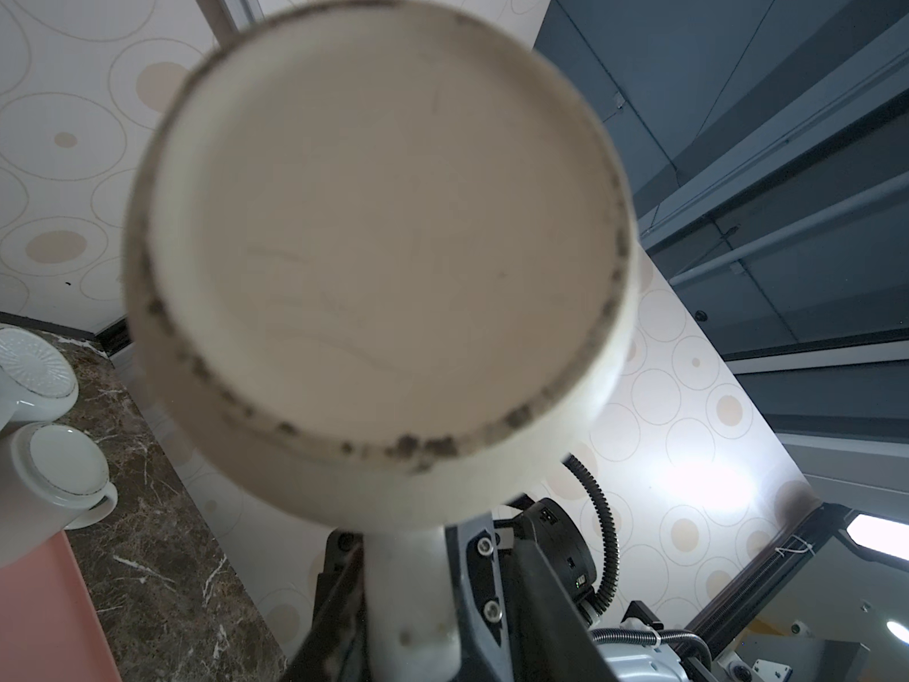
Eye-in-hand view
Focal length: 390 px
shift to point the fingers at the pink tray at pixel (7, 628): Left by 13.3 inches, then down by 9.1 inches
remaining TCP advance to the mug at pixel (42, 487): 6.4 inches
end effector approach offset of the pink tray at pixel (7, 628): 4.6 inches
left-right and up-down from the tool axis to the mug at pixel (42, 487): Left by 12.3 inches, then down by 5.6 inches
